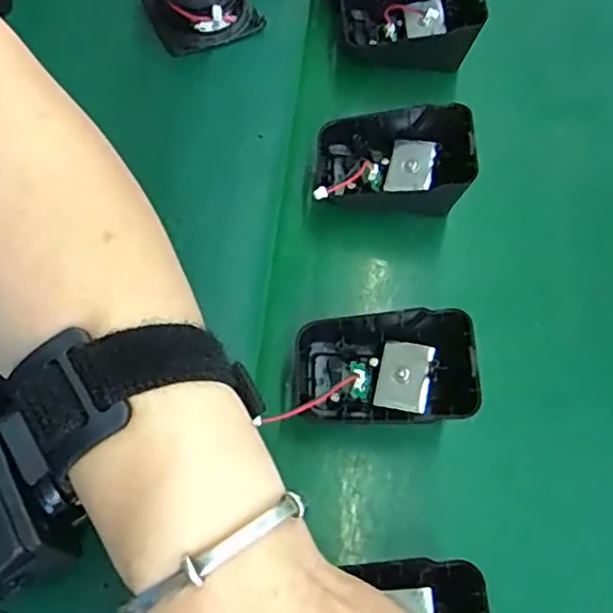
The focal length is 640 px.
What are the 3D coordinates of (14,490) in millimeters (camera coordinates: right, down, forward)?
(-91, 57, 200)

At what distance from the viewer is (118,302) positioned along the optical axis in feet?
0.64

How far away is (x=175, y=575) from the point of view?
0.17 meters

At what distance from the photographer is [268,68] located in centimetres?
33.4

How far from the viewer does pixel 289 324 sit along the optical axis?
0.954 ft

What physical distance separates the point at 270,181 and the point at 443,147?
83 millimetres

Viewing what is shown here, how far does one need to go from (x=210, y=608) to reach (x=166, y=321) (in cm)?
8.3

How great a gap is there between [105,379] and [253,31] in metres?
0.23

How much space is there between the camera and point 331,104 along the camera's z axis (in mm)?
326

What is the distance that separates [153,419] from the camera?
0.18 metres

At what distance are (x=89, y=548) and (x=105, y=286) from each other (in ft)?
0.31

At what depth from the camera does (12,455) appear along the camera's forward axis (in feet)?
0.67

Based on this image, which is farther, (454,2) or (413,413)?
(454,2)

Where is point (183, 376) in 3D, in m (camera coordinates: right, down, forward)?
(-0.037, 0.021, 0.194)

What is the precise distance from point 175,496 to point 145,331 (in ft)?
0.16

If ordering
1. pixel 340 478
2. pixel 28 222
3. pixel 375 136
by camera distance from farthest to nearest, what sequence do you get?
1. pixel 375 136
2. pixel 340 478
3. pixel 28 222

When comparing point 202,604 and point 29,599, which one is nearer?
point 202,604

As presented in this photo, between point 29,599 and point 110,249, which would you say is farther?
point 29,599

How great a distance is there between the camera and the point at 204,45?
32.5 cm

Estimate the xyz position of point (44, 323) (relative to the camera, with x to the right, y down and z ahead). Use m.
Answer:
(-0.079, 0.005, 0.194)

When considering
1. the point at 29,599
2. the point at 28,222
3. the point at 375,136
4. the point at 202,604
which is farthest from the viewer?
the point at 375,136

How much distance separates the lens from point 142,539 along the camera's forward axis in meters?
0.17

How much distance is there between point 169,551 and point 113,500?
2.2cm
